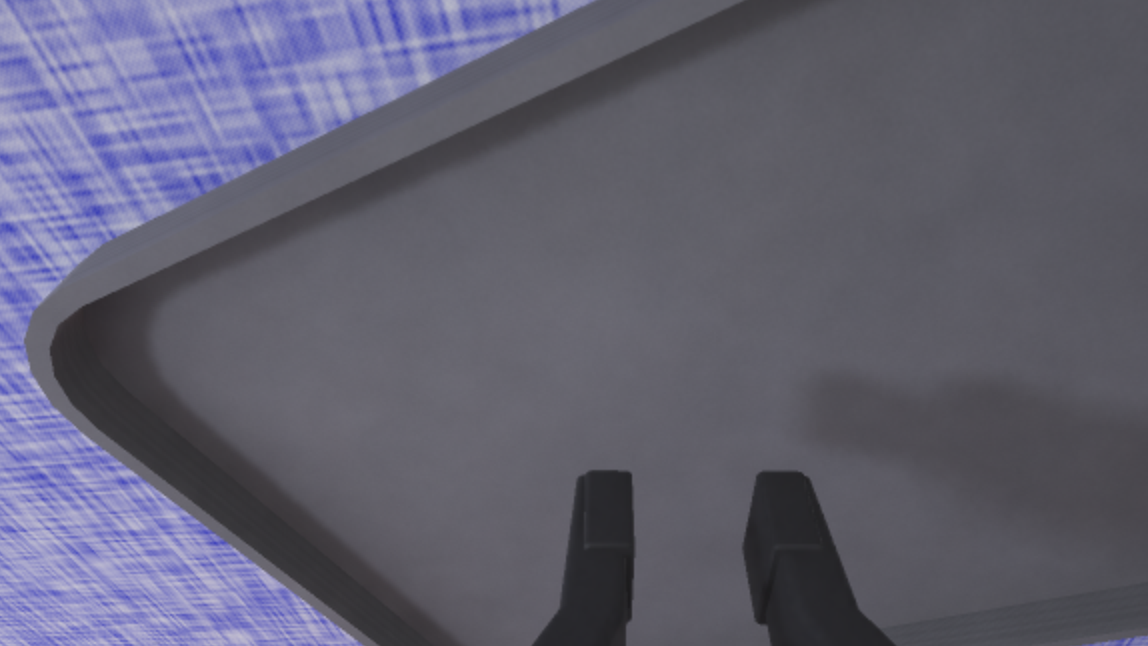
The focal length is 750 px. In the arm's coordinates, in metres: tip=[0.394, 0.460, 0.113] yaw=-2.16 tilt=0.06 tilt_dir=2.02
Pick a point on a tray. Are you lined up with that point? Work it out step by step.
Tray: pixel (729, 303)
Going straight down, the gripper lands at: (678, 353)
Error right in the picture ≈ 0.009 m
Error up in the picture ≈ 0.015 m
Picture right, in the arm's axes = (cos(yaw), sin(yaw)) = (cos(-2.16), sin(-2.16)) = (-0.556, -0.831)
Picture up, in the arm's axes = (-sin(yaw), cos(yaw)) = (0.831, -0.556)
Move = error right * picture right + error up * picture up = 0.009 * (-0.556, -0.831) + 0.015 * (0.831, -0.556) = (0.007, -0.016) m
Target = tip + move = (0.394, 0.460) + (0.007, -0.016) = (0.401, 0.444) m
Length of the move = sqrt(0.007^2 + (-0.016)^2) = 0.017 m
Lined up (within 0.02 m)? 0.017 < 0.02, so yes
